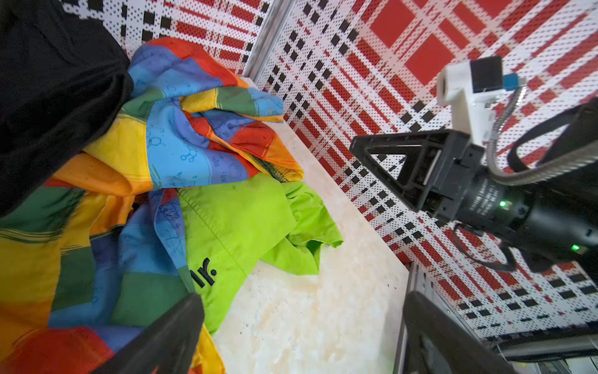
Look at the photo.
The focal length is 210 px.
depth of the rainbow patchwork cloth seen at x=177, y=146	222 millimetres
depth of the spot at pixel x=334, y=342	335 millimetres
depth of the spot at pixel x=549, y=33	356 millimetres
depth of the spot at pixel x=434, y=136	165 millimetres
depth of the spot at pixel x=433, y=326	75 millimetres
depth of the spot at pixel x=382, y=53	487 millimetres
the spot at pixel x=439, y=135 range from camera	163 millimetres
